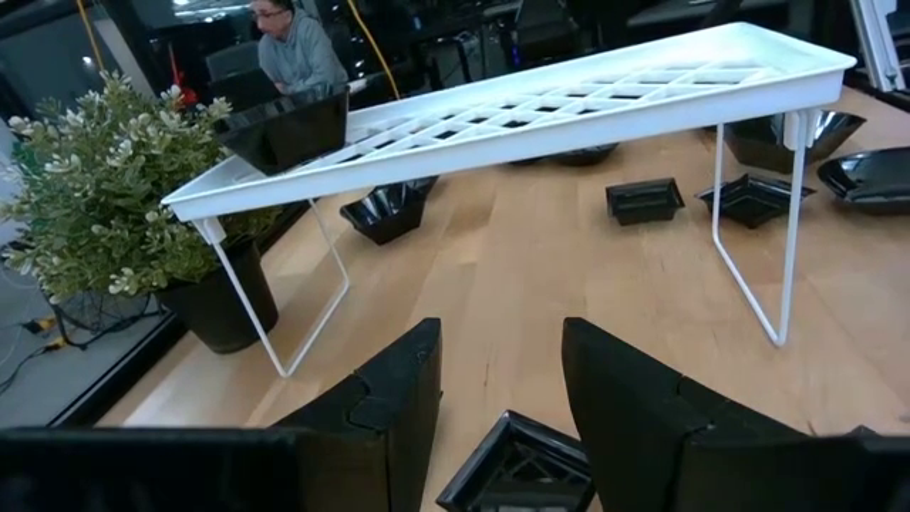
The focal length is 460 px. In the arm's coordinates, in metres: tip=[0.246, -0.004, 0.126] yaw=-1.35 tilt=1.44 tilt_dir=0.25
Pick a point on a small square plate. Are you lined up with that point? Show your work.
Small square plate: pixel (519, 462)
Going straight down, the gripper lands: below the picture
Gap right in the picture ≈ -0.009 m
Gap up in the picture ≈ 0.070 m
Picture right, in the arm's axes = (cos(yaw), sin(yaw)) = (cos(-1.35), sin(-1.35)) = (0.219, -0.976)
Picture up, in the arm's axes = (-sin(yaw), cos(yaw)) = (0.976, 0.219)
Move = gap right · picture right + gap up · picture up = -0.009 · (0.219, -0.976) + 0.070 · (0.976, 0.219) = (0.066, 0.024) m
New position = tip + move = (0.246, -0.004) + (0.066, 0.024) = (0.312, 0.020) m
Length of the move = √(0.066² + 0.024²) = 0.070 m
Lined up (within 0.02 m)? 0.070 ≥ 0.02, so no
